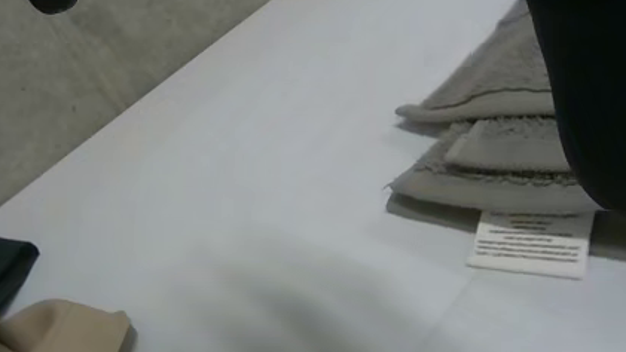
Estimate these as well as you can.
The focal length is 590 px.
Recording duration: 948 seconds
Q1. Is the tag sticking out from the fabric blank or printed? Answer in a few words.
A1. Printed with text

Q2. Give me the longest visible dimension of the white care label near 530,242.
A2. close to 1.7 inches

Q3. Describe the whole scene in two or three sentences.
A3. Folded, fuzzy grey fabric with a pale printed tag lies on a white surface at the right, partly hidden by a black shape. A tan object and a dark one show at the lower left. A grey floor is visible beyond the edge of the white surface.

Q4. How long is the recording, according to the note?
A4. 948 seconds

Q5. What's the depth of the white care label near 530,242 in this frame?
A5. It's roughly 9.1 inches from the lens.

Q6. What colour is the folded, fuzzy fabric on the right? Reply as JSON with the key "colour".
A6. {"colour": "grey"}

